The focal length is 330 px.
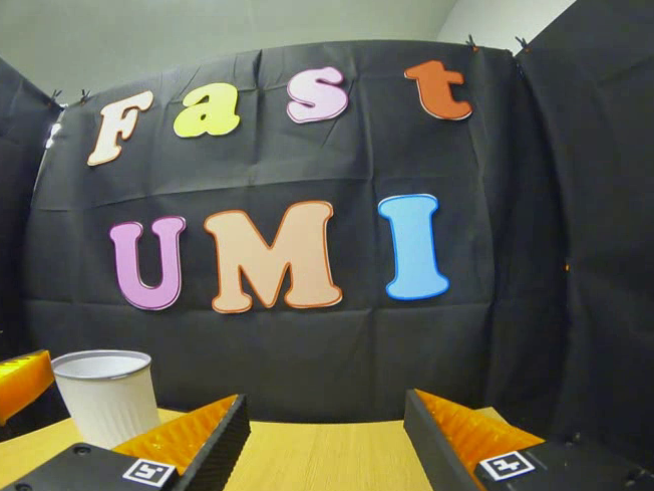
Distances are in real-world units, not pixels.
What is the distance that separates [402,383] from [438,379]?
0.098 meters

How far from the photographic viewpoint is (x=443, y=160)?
0.806 m

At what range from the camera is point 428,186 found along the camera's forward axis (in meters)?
0.800

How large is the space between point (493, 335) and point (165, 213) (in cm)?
98.9

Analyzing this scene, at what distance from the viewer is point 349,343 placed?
76.7cm

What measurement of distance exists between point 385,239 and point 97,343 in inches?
38.35

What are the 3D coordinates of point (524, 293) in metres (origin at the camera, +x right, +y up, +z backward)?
(0.547, -0.146, -0.762)

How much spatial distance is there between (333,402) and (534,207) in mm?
832

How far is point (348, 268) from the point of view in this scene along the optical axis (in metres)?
0.787

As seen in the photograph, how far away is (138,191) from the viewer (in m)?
0.851

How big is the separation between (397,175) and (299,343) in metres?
0.552

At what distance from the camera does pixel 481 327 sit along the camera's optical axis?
74.4 centimetres

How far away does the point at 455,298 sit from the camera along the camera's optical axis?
760 mm

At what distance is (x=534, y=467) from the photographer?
0.196 ft

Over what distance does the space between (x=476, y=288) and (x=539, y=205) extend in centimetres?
35.0

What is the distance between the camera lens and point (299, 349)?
2.538 feet

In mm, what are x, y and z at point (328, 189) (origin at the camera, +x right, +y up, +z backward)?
(4, 163, -812)

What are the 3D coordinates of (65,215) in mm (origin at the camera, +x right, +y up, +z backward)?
(-927, 133, -858)
